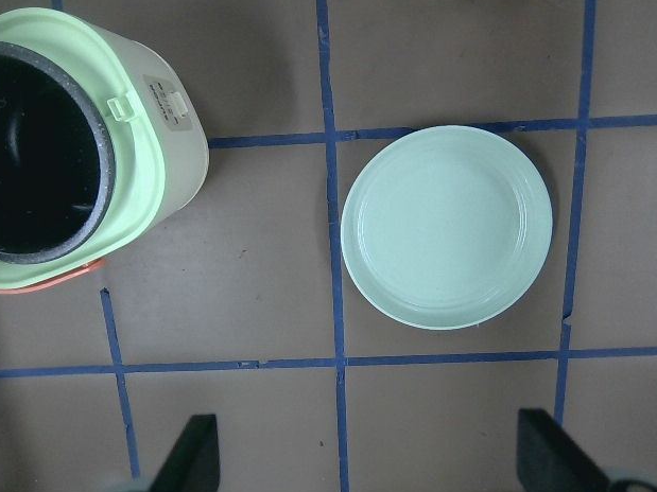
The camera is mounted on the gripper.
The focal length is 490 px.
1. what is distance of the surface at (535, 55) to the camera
0.436 m.
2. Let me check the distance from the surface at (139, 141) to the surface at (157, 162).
0.018 m.
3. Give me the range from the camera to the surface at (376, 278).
0.485 m.
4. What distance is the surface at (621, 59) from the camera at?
0.433 m.
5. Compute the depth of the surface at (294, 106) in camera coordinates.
0.458 m.
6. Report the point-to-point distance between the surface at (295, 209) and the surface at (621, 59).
0.327 m.
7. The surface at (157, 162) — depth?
0.325 m.
